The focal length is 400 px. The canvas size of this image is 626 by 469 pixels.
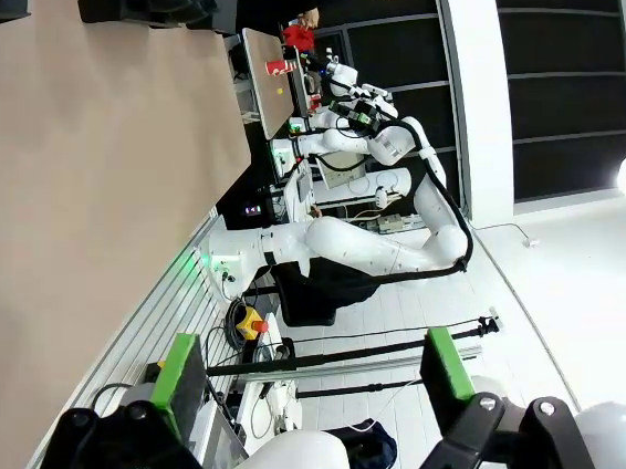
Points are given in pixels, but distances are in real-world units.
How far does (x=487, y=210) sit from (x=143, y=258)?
4931mm

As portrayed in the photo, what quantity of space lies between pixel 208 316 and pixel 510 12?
469.9 centimetres

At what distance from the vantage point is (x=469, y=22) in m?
3.834

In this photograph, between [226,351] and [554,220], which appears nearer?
[226,351]

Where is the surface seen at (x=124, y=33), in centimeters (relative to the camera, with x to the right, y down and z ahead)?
(-30.9, -32.7, 54.8)

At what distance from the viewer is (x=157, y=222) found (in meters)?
0.614

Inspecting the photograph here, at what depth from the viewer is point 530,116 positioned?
4317 mm

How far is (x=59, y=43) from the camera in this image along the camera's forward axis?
0.391 metres

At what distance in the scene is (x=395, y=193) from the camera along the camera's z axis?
3.447 meters

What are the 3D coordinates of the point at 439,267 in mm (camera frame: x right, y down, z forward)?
(337, 88, 1031)

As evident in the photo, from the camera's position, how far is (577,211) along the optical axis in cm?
451.9

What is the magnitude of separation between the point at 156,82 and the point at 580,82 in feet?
17.372

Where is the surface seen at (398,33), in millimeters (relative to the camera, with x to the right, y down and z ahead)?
(1007, -2359, 4243)

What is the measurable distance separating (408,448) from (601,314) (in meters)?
2.256

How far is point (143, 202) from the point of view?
0.580m

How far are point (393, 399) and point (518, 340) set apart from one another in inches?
48.72

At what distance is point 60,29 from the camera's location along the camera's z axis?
39.1 cm

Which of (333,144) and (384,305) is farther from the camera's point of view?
(384,305)

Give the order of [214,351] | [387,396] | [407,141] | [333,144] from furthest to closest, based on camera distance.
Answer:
[387,396]
[333,144]
[407,141]
[214,351]

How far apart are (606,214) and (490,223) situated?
1682 millimetres

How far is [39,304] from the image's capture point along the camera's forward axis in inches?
13.42

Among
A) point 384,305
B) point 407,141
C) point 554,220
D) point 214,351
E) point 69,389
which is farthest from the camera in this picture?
point 554,220

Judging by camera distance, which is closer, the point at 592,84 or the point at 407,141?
the point at 407,141
